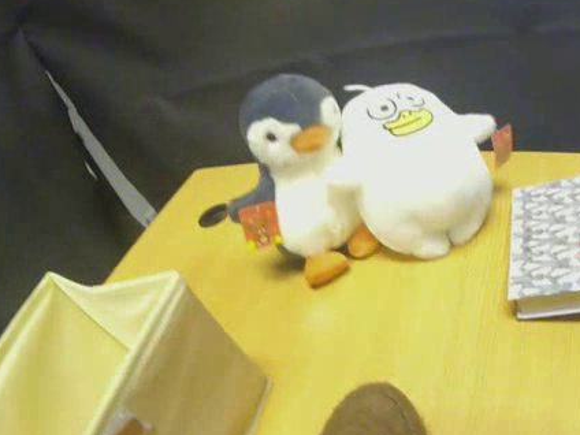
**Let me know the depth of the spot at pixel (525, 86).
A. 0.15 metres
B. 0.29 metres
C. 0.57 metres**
C. 0.57 metres

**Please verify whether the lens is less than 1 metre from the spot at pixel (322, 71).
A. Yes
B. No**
A. Yes

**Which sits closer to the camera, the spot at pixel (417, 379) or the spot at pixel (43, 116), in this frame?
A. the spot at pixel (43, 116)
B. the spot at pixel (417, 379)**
B. the spot at pixel (417, 379)

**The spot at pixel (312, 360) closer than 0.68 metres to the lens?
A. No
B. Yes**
B. Yes

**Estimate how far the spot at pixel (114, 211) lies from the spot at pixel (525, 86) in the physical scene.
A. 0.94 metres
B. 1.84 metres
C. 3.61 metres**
A. 0.94 metres

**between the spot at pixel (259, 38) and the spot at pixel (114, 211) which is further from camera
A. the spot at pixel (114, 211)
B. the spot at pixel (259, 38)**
A. the spot at pixel (114, 211)

